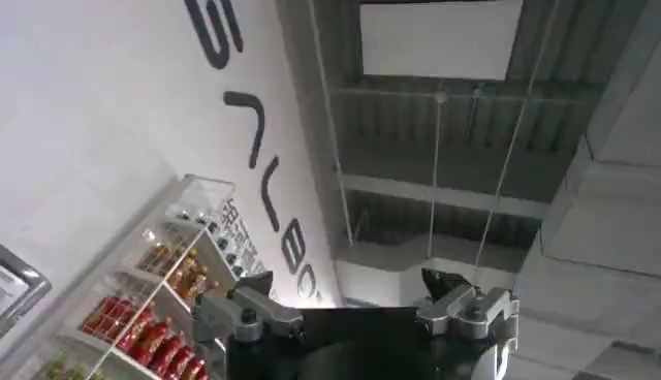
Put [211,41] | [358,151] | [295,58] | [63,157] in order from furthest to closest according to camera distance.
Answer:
[358,151], [295,58], [211,41], [63,157]

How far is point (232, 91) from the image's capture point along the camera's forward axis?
2.595 metres

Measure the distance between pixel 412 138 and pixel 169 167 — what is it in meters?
3.495

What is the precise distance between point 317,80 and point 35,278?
12.226ft

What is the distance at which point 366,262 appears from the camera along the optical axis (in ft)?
18.860

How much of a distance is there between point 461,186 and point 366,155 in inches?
57.30

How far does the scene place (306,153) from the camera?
4123 mm

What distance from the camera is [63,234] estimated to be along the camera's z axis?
158.9cm

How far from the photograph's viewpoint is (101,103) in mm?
1650

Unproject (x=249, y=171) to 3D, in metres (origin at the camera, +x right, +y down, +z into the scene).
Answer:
(-0.752, -0.219, 3.022)

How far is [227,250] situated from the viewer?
2176mm

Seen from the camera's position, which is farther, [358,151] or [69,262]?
[358,151]

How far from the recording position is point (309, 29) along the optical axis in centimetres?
358.0

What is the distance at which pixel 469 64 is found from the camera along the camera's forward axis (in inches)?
113.17

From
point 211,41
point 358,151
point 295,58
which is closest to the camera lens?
point 211,41

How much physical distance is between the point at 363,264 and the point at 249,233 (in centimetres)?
293.0

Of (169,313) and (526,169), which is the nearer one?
(169,313)

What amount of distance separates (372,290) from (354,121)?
302.9 cm

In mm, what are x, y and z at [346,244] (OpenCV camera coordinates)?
(211, 843, 6100)

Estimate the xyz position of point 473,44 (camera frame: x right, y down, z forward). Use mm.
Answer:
(1123, -1225, 2744)

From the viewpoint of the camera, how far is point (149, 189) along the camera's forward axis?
6.623ft

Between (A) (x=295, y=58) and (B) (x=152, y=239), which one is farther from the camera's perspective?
(A) (x=295, y=58)

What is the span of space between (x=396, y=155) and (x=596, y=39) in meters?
2.467
